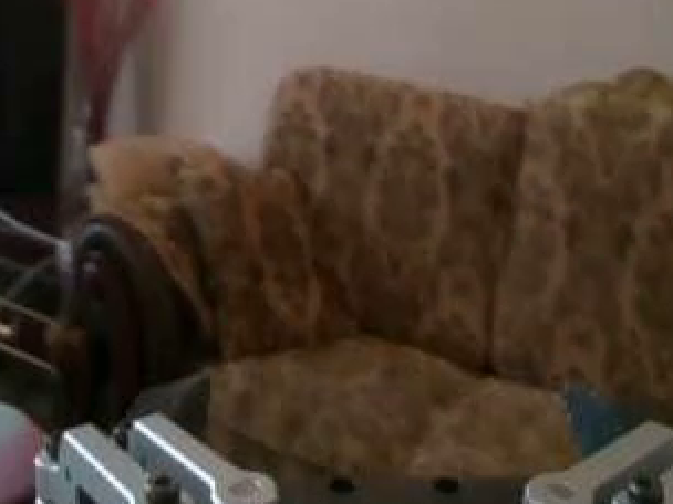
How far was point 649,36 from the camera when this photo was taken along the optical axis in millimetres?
1948

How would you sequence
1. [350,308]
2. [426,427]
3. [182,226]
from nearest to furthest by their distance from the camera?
1. [426,427]
2. [182,226]
3. [350,308]

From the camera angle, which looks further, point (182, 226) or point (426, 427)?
point (182, 226)

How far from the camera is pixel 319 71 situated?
2.127 meters

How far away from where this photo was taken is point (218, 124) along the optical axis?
2.601 m

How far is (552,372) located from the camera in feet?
5.771

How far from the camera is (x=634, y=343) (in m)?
1.688

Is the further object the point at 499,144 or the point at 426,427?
the point at 499,144

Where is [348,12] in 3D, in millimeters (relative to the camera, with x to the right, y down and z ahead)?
(39, -599, 2342)

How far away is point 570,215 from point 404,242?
43.0 cm

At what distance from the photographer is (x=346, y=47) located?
92.74 inches

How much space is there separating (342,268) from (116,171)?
734 millimetres

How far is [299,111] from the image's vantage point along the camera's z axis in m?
2.108

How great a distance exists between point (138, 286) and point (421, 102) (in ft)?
2.781

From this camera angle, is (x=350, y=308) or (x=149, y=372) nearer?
(x=149, y=372)

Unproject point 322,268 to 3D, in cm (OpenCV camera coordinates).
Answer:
(-3.9, 2.9, 194.8)

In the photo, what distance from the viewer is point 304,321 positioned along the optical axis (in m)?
1.784

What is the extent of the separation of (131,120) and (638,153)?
6.131ft

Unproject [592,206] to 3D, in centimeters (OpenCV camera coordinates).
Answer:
(62.6, -8.6, 176.0)

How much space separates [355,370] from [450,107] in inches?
24.39

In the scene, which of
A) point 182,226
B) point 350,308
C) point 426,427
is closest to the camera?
point 426,427

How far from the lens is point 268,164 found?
6.959ft

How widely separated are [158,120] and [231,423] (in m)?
1.471
